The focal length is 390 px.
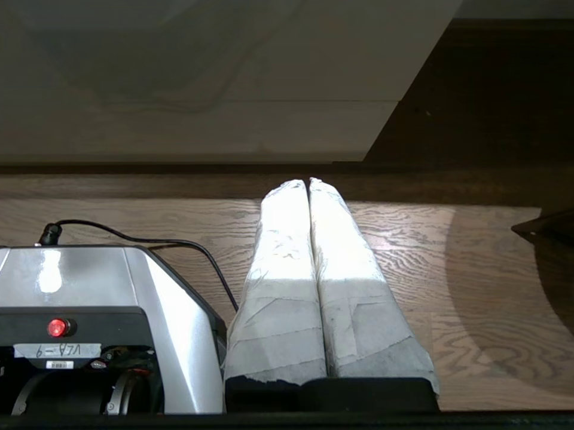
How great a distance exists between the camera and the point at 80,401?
0.569 meters

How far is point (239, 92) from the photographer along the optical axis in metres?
0.561

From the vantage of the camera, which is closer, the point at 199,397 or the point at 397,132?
the point at 199,397

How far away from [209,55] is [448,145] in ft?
2.054

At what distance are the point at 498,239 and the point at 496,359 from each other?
0.829ft

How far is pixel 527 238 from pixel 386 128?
0.389 metres

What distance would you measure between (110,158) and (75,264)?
30.1 centimetres

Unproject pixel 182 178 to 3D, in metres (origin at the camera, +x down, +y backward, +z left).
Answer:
(-0.082, -0.869, 0.235)

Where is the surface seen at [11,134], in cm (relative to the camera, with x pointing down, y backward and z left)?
(-14.8, -68.4, 50.2)

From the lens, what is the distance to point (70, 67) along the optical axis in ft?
1.627

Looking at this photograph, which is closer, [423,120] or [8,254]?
[8,254]

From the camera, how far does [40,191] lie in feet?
2.817

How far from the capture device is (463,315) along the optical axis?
0.819 m

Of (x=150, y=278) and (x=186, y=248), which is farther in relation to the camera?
(x=186, y=248)

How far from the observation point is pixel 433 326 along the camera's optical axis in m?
0.810

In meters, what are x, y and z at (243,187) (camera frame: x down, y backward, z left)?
(-0.061, -0.869, 0.097)

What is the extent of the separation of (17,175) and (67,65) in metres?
0.507

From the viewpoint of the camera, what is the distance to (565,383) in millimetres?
813

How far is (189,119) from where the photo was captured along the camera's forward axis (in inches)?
25.35

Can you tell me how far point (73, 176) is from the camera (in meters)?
0.865

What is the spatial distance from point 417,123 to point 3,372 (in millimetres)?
918
